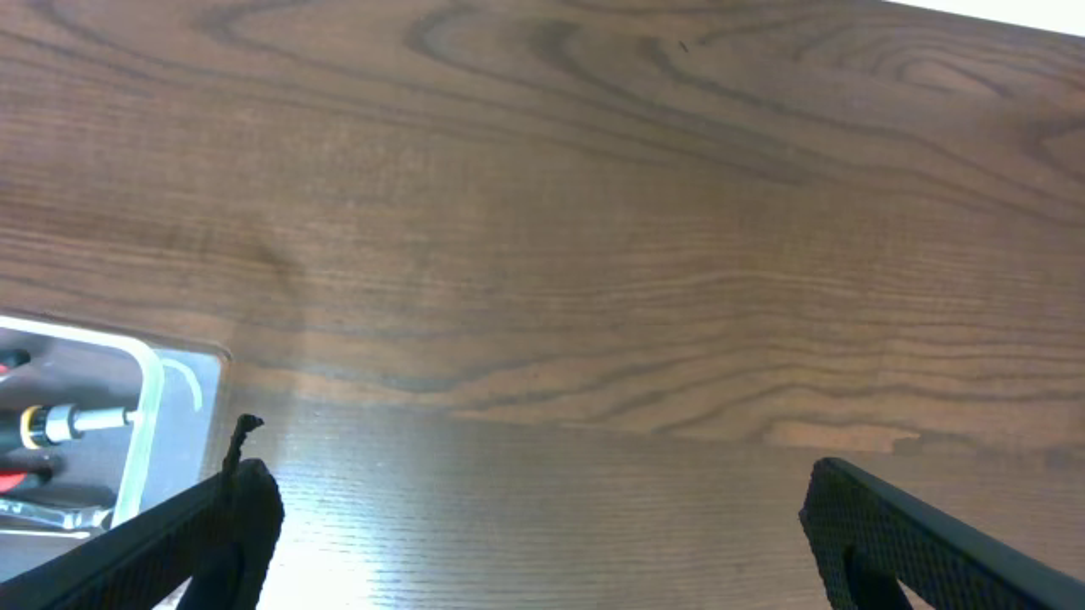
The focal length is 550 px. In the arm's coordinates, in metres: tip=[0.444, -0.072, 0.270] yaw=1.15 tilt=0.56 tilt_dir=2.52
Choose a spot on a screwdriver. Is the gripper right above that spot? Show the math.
Screwdriver: at (39, 426)
Where the gripper would land: (486, 403)
Offset right in the picture ≈ -0.272 m
Offset up in the picture ≈ -0.014 m
Picture right, in the arm's axes = (cos(yaw), sin(yaw)) = (cos(1.15), sin(1.15)) = (0.408, 0.913)
Picture up, in the arm's axes = (-sin(yaw), cos(yaw)) = (-0.913, 0.408)
Move = offset right × picture right + offset up × picture up = -0.272 × (0.408, 0.913) + (-0.014) × (-0.913, 0.408) = (-0.098, -0.254) m
Goal = tip + move = (0.444, -0.072) + (-0.098, -0.254) = (0.346, -0.326) m
Distance to move = √((-0.098)² + (-0.254)²) = 0.272 m
Lined up (within 0.02 m)? 0.272 ≥ 0.02, so no
